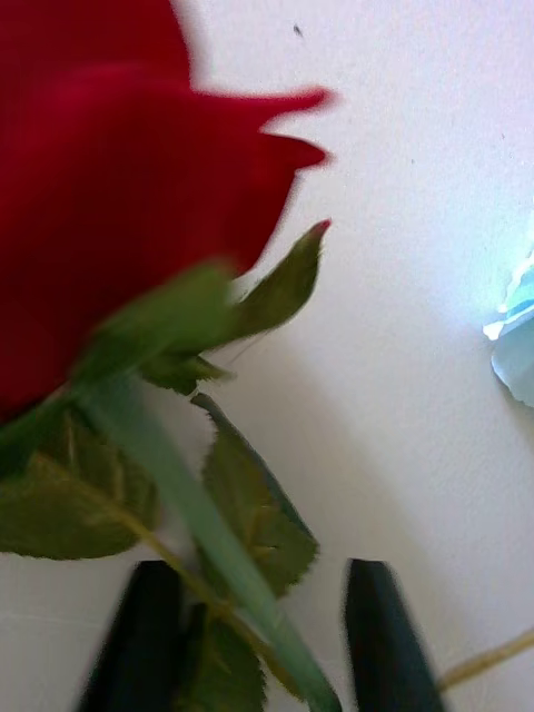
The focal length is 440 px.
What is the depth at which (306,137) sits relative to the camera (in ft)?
0.392

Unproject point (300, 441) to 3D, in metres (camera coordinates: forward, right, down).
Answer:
(0.118, 0.010, 0.023)

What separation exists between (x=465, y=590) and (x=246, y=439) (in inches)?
3.49

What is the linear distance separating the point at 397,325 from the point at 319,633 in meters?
0.087

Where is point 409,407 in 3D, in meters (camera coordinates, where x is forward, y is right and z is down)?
(0.130, 0.043, 0.015)

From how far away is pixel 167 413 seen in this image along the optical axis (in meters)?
0.091

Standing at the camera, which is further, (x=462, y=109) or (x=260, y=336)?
(x=462, y=109)

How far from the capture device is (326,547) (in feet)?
0.394

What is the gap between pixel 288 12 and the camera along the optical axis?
0.118 metres

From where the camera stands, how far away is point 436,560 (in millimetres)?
132

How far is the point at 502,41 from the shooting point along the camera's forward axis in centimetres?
14.4

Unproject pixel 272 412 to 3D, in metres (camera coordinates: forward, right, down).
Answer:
(0.115, 0.002, 0.015)

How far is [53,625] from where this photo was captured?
0.097 m

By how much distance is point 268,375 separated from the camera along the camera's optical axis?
11.5cm

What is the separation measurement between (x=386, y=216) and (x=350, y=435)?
2.55 inches

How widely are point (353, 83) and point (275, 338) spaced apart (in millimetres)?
78

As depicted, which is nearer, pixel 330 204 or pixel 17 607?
pixel 17 607

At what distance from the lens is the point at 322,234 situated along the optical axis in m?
0.121

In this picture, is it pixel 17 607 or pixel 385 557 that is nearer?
pixel 17 607

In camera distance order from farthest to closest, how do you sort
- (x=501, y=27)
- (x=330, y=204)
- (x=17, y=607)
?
(x=501, y=27), (x=330, y=204), (x=17, y=607)

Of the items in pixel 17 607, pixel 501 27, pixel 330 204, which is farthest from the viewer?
pixel 501 27

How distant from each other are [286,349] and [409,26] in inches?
4.23

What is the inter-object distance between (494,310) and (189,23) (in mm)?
121
